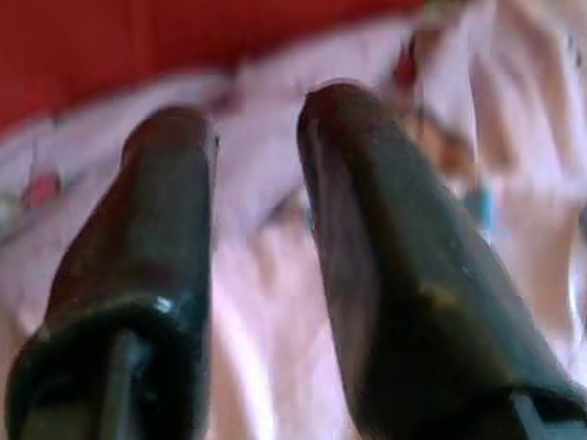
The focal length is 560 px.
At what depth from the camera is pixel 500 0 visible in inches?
25.19

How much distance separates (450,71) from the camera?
1.753 ft

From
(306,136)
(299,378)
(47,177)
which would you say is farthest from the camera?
(47,177)

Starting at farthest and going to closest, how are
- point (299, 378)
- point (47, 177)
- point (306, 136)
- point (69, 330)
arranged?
1. point (47, 177)
2. point (299, 378)
3. point (306, 136)
4. point (69, 330)

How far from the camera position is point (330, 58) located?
0.501 metres

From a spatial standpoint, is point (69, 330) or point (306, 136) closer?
point (69, 330)

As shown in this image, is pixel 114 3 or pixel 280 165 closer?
pixel 114 3

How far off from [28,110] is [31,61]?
0.059 meters

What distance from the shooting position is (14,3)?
305mm

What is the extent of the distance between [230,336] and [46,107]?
24.3 cm

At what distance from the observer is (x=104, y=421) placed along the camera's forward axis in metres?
0.064

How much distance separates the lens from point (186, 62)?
475mm

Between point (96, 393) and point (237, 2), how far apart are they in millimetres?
411

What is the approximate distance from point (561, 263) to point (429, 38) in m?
0.300

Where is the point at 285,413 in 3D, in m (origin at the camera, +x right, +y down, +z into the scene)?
(-0.005, 0.103, 0.306)

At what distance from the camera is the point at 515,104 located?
0.516 meters

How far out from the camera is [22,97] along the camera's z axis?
15.25 inches

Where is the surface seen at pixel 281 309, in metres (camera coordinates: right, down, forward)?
(-0.008, 0.055, 0.346)

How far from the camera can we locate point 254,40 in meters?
0.496

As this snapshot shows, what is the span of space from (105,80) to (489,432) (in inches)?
16.81

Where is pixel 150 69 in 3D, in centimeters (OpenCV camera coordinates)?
(-12.2, -12.7, 45.5)

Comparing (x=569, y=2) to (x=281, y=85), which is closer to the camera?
(x=281, y=85)

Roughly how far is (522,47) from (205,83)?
330mm
